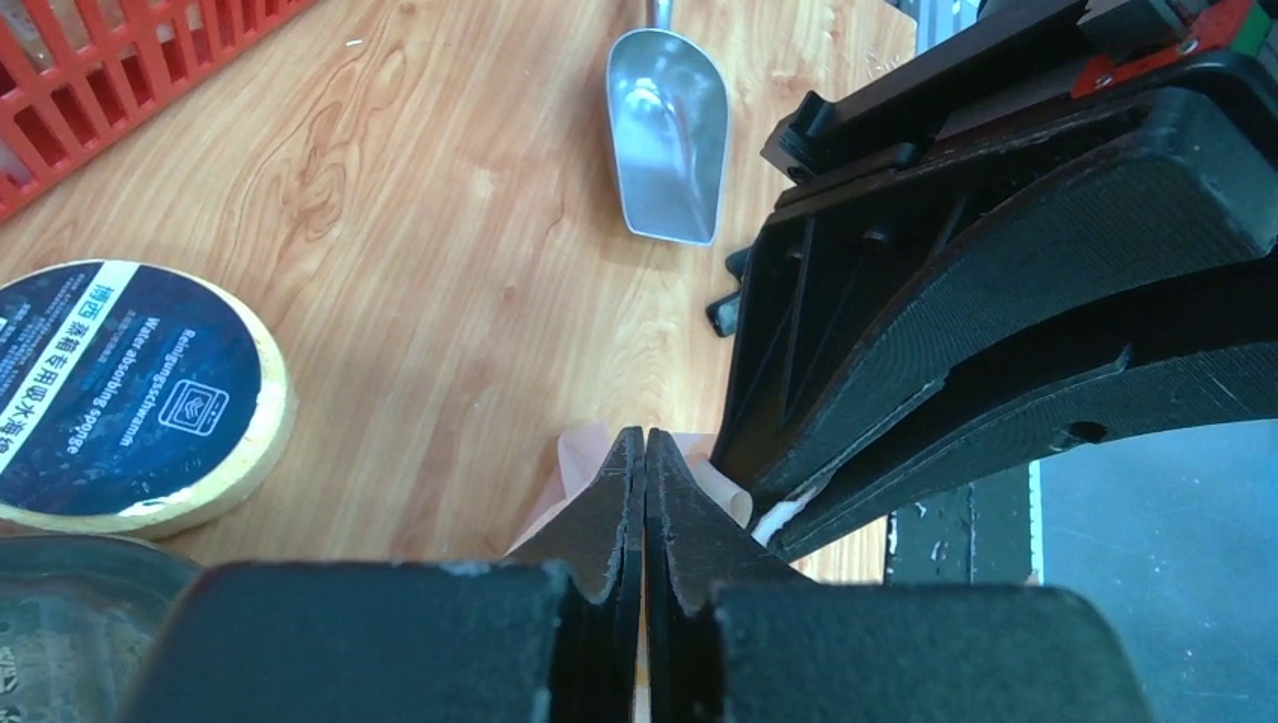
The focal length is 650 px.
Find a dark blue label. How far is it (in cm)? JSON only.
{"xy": [128, 390], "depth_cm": 23.2}
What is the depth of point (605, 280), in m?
0.374
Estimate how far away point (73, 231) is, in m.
0.274
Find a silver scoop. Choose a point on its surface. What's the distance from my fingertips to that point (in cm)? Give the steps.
Where the fingertips would meet: at (644, 444), depth ≈ 14.9 cm
Silver scoop: at (668, 136), depth ≈ 41.5 cm
Forward = object depth - fingertip depth = 41.5 - 14.9 = 26.6 cm
Right of the fingertips ≈ 1.2 cm
Down from the fingertips ≈ -16.5 cm
Distance = √(forward² + right² + down²) = √(26.6² + 1.2² + (-16.5)²) = 31.3 cm
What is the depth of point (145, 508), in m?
0.224
